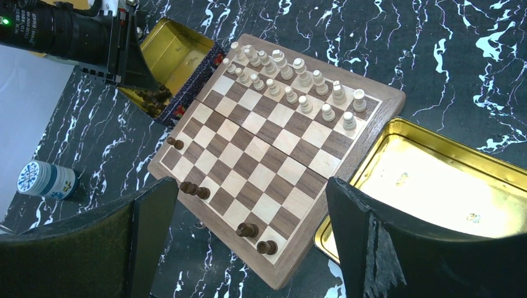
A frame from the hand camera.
Q1. I need to line up with the dark pawn at pixel 266,246. How far sideways in metres? Answer in JSON. Positive means right.
A1. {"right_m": 0.011}

Q2. What is the projected distance from the fingertips to the dark pawn at pixel 266,246 along the approach direction in metres? Answer in JSON.
A2. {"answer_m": 0.029}

Q3. Which way must you shift to be aligned with the board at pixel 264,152: left or right? Answer in JSON.
A3. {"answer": "right"}

Q4. From the wrist camera, does the gold tray at pixel 454,186 show up left or right of the gripper? Answer in JSON.
A4. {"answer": "right"}

Q5. Report the distance the gold tray at pixel 454,186 lies ahead of the fingertips along the gripper's heading. Measure in metres. Answer in JSON.
A5. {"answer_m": 0.075}

